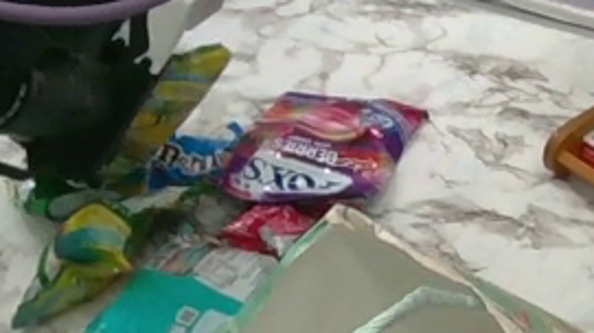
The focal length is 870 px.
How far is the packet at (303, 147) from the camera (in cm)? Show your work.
Physical size ≈ 13.4 cm
Edge pixels: (235, 147), (404, 147)
Apparent size = 404 - 235 = 169 px
Distance from the camera = focal length · physical size / apparent size = 870 · 13.4 / 169 = 69.0 cm
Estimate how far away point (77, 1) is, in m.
0.41
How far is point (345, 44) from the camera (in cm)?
82.7
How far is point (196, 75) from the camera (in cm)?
56.6
